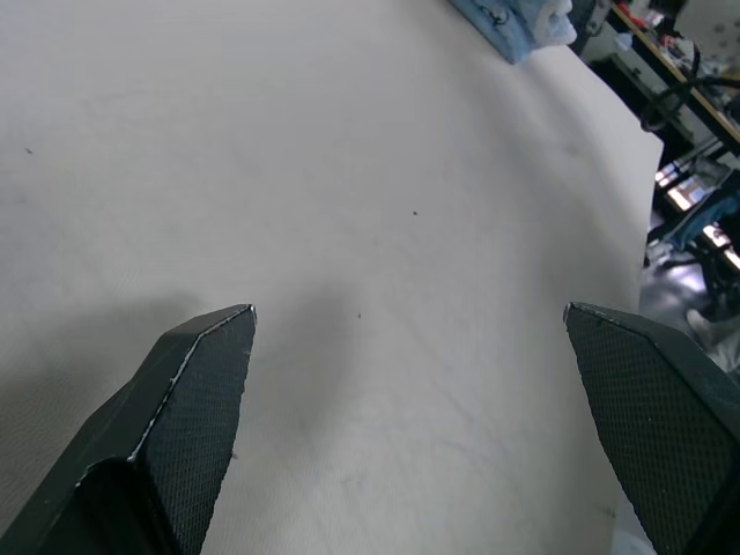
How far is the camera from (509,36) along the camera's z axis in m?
0.409

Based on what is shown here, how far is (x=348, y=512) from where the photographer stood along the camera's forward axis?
0.111 metres

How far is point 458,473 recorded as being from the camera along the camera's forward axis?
140 millimetres

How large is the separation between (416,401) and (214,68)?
5.90 inches

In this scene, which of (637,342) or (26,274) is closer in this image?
(637,342)

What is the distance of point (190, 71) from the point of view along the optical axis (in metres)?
0.171

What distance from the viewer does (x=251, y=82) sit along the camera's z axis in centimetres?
18.8

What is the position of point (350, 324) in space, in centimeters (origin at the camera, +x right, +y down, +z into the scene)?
(-0.8, 1.4, 14.1)

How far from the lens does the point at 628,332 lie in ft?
0.257

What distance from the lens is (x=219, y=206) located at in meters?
0.139

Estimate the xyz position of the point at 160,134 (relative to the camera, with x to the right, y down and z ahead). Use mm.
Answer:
(-71, -48, 146)

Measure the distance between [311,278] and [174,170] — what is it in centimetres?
5.4

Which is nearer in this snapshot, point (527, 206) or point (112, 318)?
point (112, 318)

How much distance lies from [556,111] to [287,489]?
418 mm

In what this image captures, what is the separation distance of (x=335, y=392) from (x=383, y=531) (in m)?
0.037

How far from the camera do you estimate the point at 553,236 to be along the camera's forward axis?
0.889 ft

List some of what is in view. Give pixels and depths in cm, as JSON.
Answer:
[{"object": "light blue towel", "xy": [508, 22], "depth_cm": 40.7}]

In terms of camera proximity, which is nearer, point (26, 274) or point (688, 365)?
point (688, 365)
